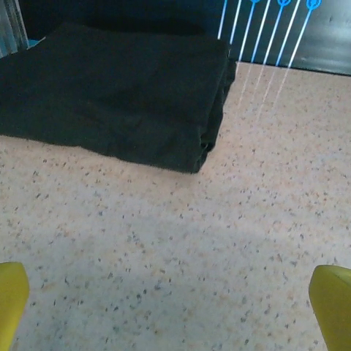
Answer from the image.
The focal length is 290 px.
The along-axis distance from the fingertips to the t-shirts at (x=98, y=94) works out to 18.1 centimeters.
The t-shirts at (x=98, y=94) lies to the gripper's left.
